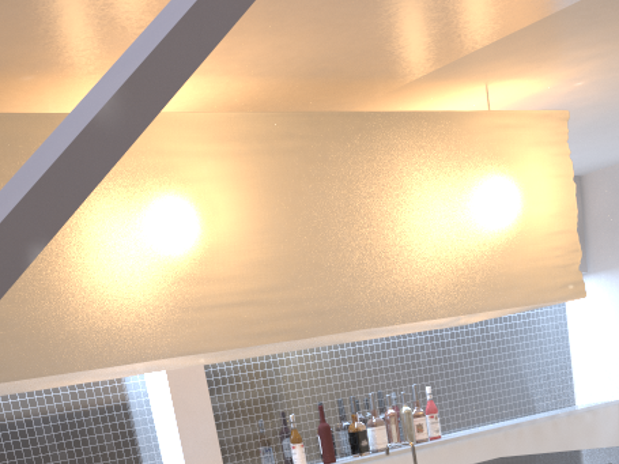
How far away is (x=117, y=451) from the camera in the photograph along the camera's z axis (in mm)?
3411

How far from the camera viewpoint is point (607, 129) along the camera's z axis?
3.83 meters

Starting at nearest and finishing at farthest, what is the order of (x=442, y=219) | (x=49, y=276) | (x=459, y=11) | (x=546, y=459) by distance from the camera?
(x=49, y=276) → (x=459, y=11) → (x=442, y=219) → (x=546, y=459)

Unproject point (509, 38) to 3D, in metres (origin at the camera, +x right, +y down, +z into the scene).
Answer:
(0.40, -0.34, 2.61)

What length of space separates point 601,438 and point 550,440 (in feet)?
0.97

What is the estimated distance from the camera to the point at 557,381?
182 inches

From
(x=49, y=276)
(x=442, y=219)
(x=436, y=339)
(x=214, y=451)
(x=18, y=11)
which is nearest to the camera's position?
(x=18, y=11)

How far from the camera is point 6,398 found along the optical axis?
3247mm

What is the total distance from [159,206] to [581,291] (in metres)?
1.18

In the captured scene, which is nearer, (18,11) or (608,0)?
(18,11)

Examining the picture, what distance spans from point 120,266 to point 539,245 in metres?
1.13

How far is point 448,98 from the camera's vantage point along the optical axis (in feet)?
9.91

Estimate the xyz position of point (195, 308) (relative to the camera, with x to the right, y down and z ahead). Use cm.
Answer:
(-22, 13, 232)

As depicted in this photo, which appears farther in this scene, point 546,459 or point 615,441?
point 615,441

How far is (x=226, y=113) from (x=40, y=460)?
1281 mm

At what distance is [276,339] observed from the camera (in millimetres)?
2417

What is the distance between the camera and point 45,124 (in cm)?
222

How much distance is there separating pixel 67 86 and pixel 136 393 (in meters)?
1.33

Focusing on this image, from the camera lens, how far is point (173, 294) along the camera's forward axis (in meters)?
2.29

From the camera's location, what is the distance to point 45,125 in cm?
222

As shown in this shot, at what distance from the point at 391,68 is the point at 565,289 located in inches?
27.3

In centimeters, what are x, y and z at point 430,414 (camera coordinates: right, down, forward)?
(42, 57, 404)

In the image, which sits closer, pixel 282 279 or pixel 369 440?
pixel 282 279
